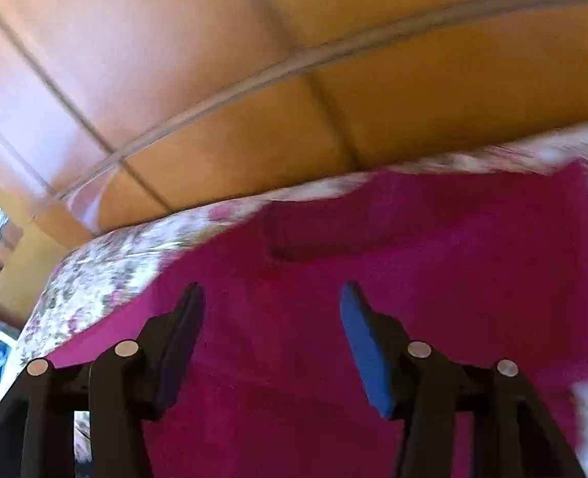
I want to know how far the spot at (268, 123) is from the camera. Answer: Approx. 0.346 metres
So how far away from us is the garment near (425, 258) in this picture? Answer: Approx. 0.235 metres
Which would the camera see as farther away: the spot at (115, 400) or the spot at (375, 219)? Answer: The spot at (375, 219)
